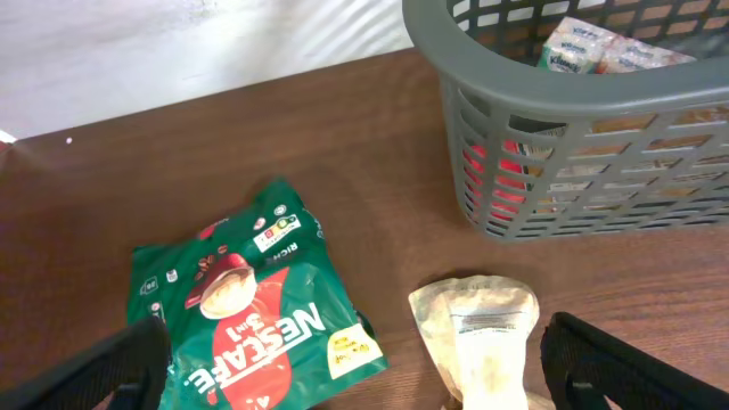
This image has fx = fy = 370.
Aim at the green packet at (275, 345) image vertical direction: down
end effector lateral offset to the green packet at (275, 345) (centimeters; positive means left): +8.2
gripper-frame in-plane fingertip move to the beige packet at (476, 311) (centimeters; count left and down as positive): -9.9, +15.6
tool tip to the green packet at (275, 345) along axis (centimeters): 17.5
